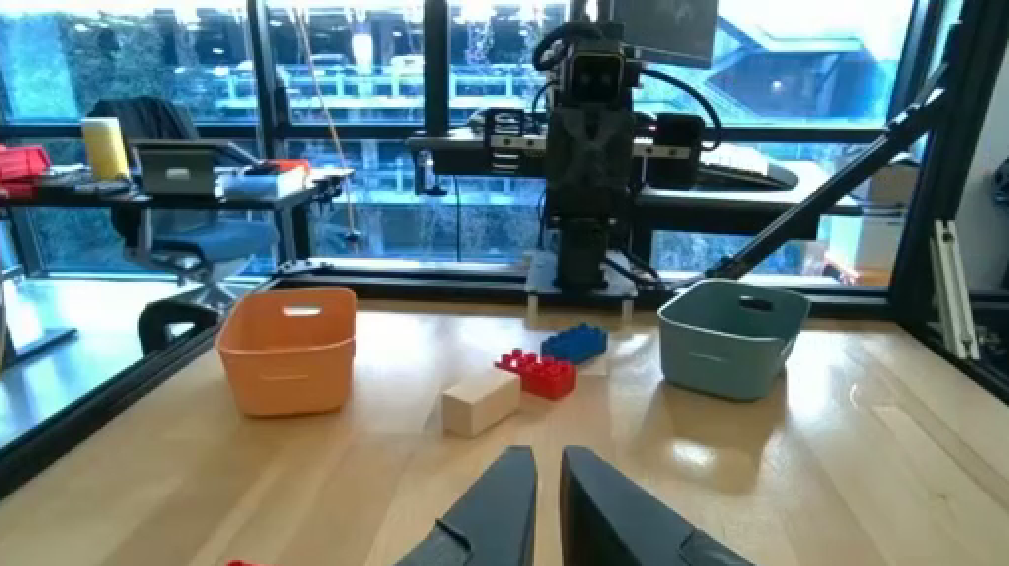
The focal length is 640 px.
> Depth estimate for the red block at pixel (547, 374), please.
around 540 millimeters
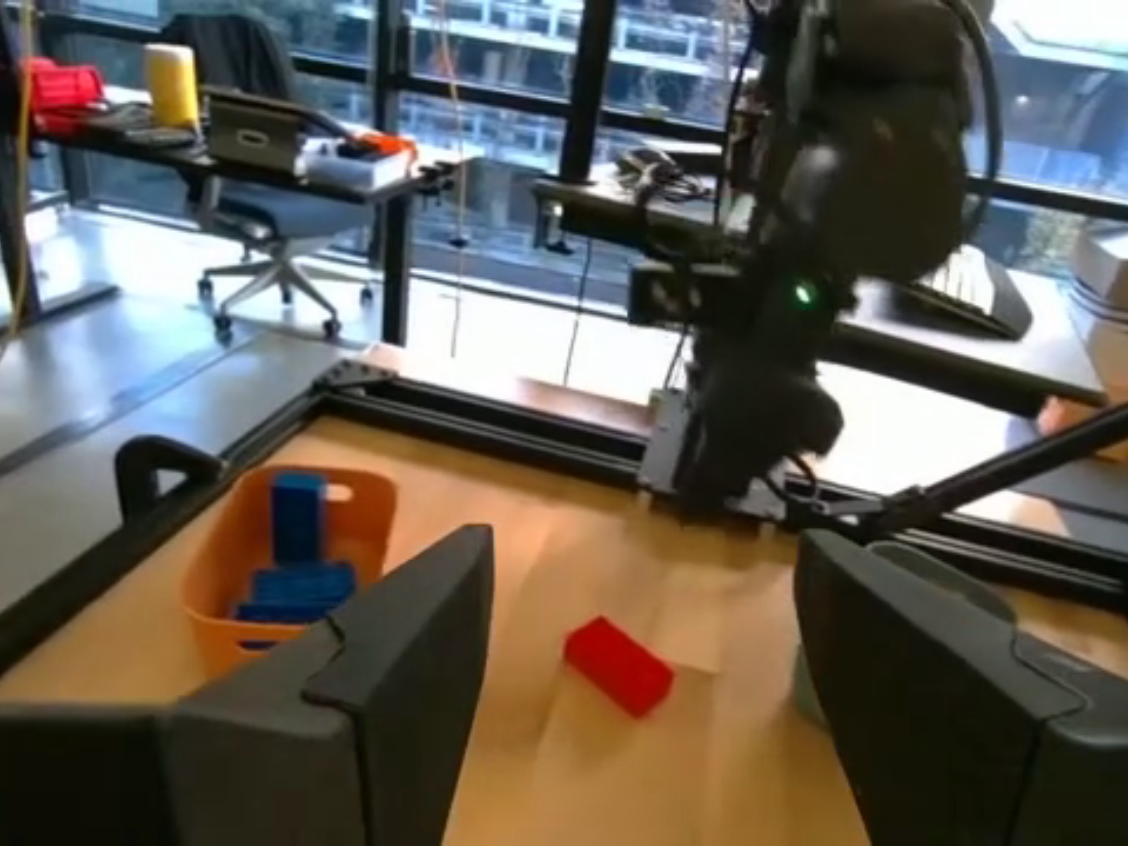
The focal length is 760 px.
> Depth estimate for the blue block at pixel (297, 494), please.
around 496 millimeters
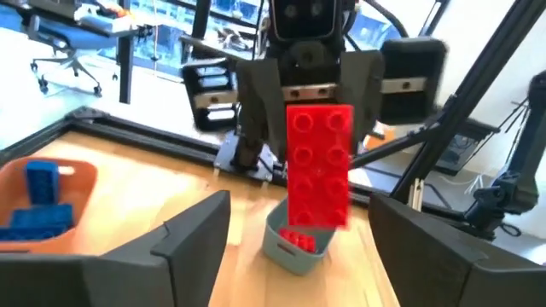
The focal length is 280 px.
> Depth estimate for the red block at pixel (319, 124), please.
around 126 millimeters
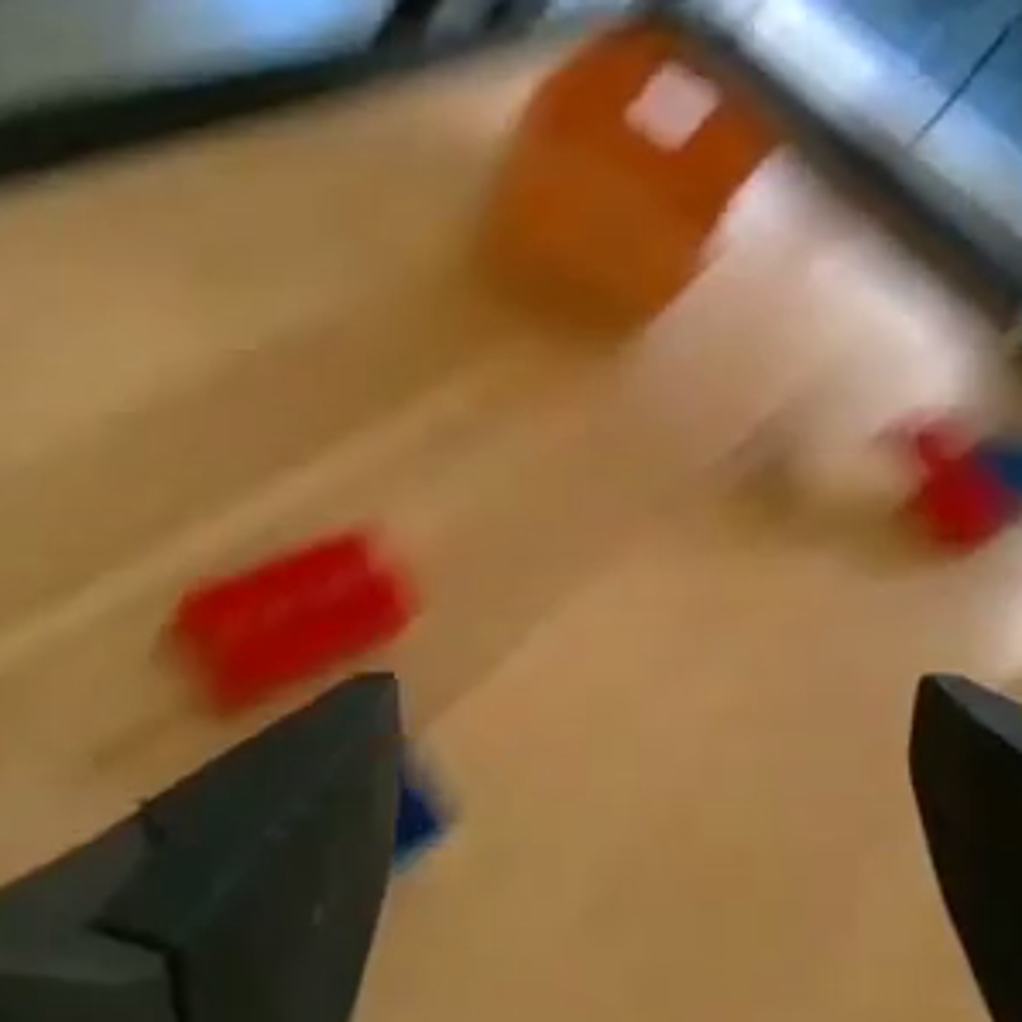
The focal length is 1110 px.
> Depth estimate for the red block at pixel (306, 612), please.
around 309 millimeters
